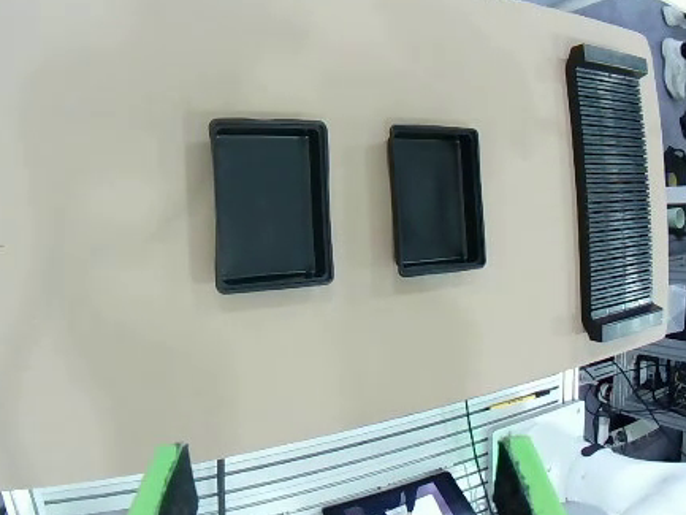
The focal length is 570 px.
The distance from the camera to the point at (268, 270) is 65.8 cm.
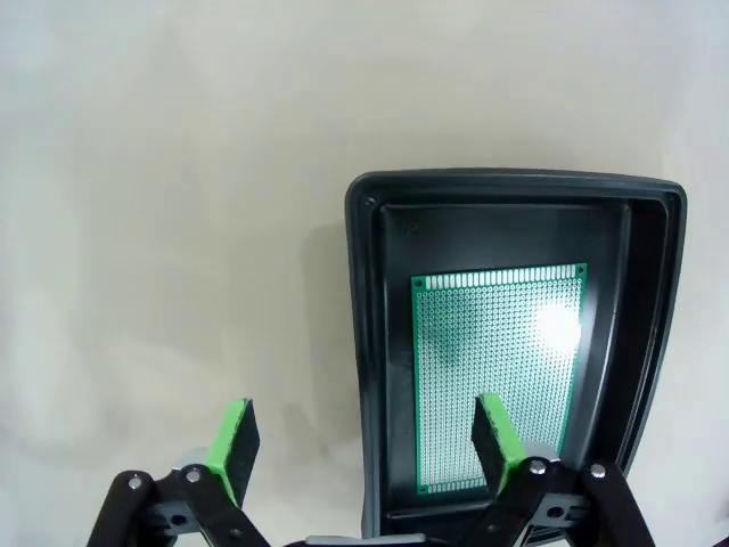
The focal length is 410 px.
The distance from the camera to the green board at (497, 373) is 17.9 cm.
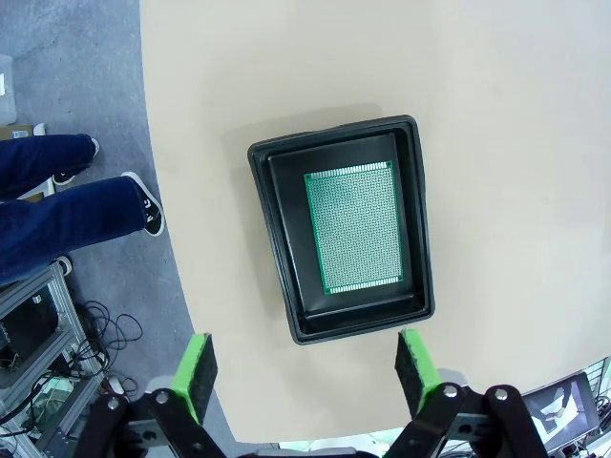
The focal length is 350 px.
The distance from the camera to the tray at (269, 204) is 27.7 cm.
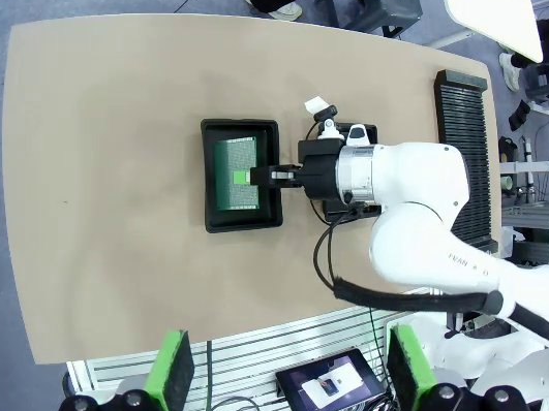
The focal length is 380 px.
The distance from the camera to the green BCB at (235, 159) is 65.4 cm.
